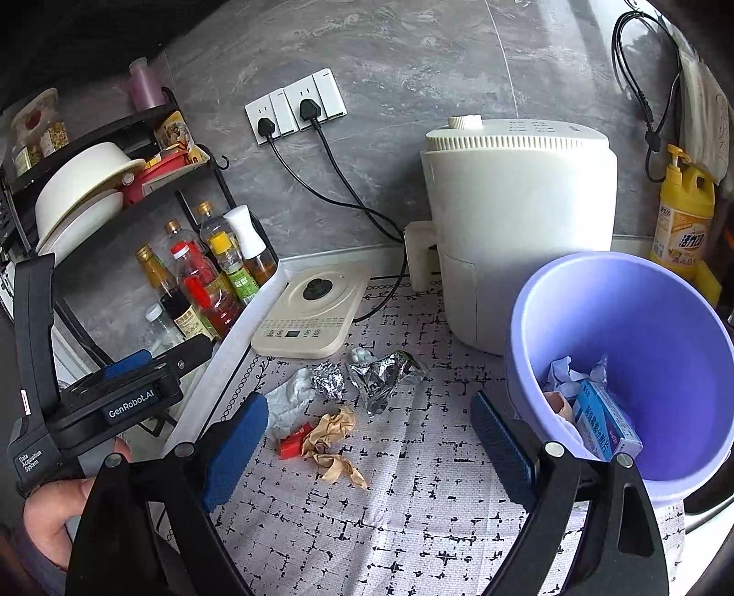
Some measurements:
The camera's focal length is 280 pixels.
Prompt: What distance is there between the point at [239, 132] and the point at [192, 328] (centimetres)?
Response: 39.1 cm

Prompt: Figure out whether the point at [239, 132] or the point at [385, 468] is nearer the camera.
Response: The point at [385, 468]

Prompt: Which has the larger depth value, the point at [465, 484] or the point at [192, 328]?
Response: The point at [192, 328]

